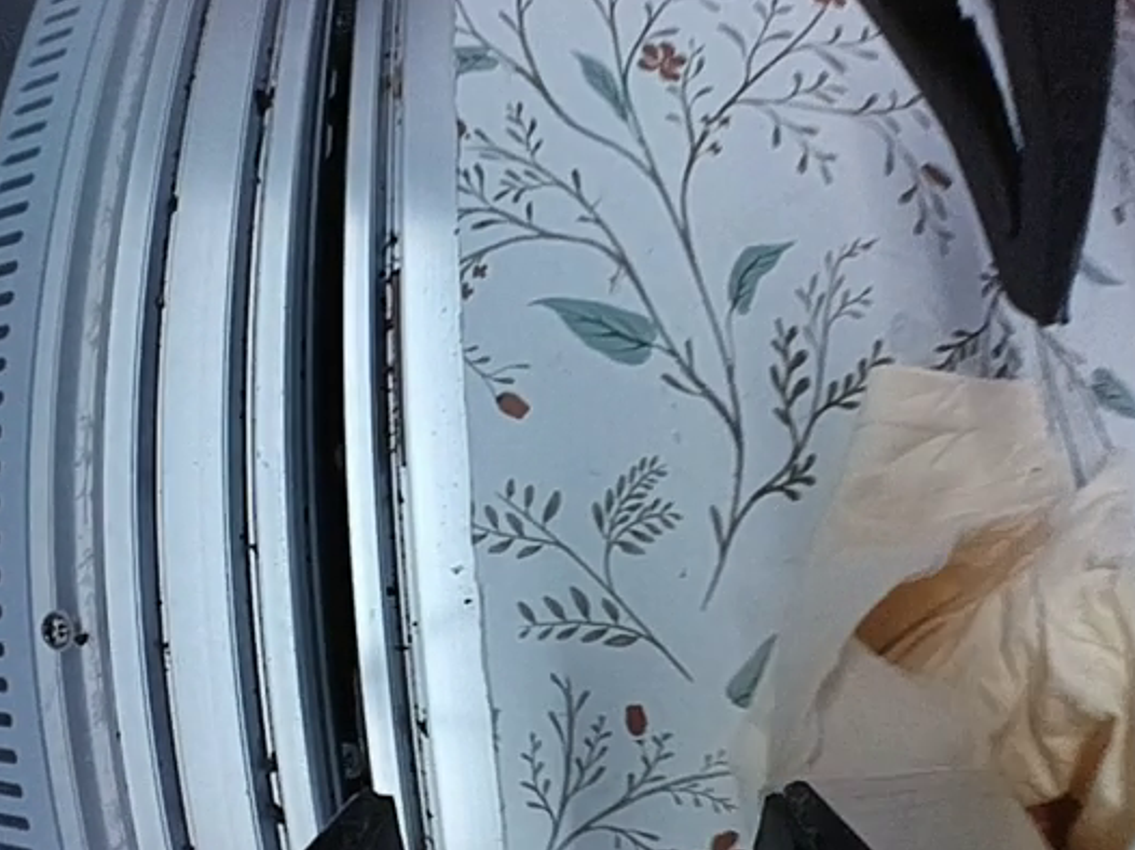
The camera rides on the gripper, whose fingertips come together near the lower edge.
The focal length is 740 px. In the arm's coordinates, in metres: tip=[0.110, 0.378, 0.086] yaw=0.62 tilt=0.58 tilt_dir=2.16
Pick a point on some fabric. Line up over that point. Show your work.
Fabric: at (1002, 631)
Spot straight below the gripper: (572, 701)
Gap right in the picture ≈ 0.107 m
Gap up in the picture ≈ 0.012 m
Picture right, in the arm's axes = (cos(yaw), sin(yaw)) = (cos(0.62), sin(0.62)) = (0.814, 0.581)
Picture up, in the arm's axes = (-sin(yaw), cos(yaw)) = (-0.581, 0.814)
Move = gap right * picture right + gap up * picture up = 0.107 * (0.814, 0.581) + 0.012 * (-0.581, 0.814) = (0.080, 0.072) m
New position = tip + move = (0.110, 0.378) + (0.080, 0.072) = (0.190, 0.450) m
Length of the move = sqrt(0.080^2 + 0.072^2) = 0.108 m
Lined up before moving (within 0.02 m)? 0.108 >= 0.02, so no
